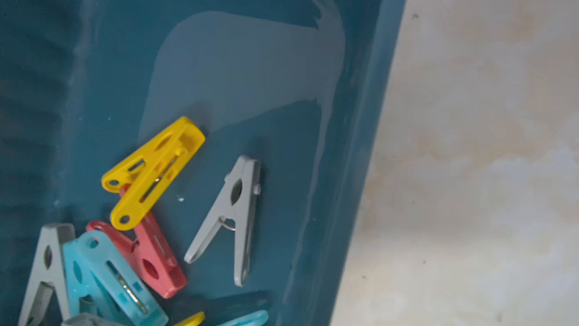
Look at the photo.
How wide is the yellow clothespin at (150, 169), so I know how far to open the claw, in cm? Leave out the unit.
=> 2.4
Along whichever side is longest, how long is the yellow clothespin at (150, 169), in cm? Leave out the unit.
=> 5.7
